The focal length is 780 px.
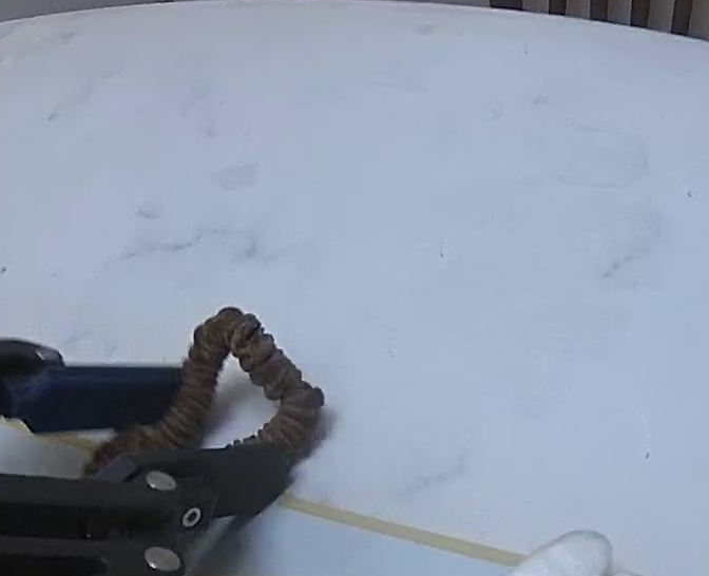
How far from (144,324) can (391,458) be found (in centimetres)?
10.8

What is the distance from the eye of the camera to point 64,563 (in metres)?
0.127

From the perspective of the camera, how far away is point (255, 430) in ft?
0.731

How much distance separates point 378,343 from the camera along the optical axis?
0.242 m

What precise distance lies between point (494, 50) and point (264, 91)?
112 millimetres

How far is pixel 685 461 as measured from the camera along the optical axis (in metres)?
0.192

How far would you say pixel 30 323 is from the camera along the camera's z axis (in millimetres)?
283

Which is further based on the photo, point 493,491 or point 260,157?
point 260,157

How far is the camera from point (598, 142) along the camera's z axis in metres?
0.304

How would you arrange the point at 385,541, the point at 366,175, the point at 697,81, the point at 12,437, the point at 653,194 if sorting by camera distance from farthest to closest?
1. the point at 697,81
2. the point at 366,175
3. the point at 653,194
4. the point at 12,437
5. the point at 385,541

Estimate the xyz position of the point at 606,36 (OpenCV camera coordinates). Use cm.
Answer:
(12.0, -13.3, 37.4)

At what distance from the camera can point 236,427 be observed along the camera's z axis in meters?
0.225

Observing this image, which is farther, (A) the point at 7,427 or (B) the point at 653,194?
(B) the point at 653,194

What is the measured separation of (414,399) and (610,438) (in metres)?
0.057

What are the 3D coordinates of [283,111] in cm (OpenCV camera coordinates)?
(-3.5, -8.2, 35.8)

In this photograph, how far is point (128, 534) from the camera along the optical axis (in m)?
0.151

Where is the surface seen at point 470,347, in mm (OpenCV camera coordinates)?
(35, 18, 234)

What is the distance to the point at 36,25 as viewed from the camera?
0.541 m

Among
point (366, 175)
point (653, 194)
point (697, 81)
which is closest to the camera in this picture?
point (653, 194)

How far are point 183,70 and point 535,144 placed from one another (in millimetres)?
207

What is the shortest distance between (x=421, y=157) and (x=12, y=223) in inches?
7.31

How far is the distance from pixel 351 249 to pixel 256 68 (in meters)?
0.166

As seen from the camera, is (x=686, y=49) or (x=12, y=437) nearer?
(x=12, y=437)
